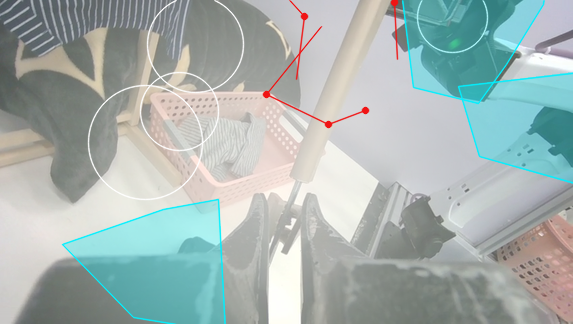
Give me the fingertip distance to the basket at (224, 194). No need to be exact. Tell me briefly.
The separation between the fingertips and the basket at (224, 194) measures 31cm.
